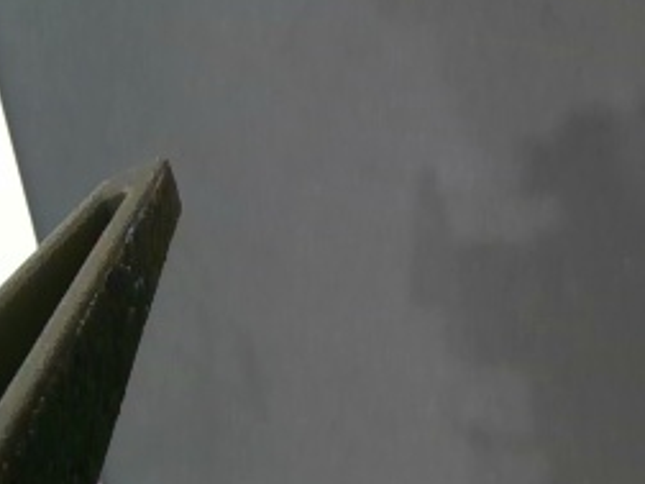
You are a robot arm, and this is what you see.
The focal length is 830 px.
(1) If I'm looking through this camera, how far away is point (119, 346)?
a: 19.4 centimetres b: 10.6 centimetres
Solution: b
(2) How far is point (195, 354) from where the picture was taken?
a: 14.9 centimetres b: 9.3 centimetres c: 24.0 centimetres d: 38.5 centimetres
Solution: d
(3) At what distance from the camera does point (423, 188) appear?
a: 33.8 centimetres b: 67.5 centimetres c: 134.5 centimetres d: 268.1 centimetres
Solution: a
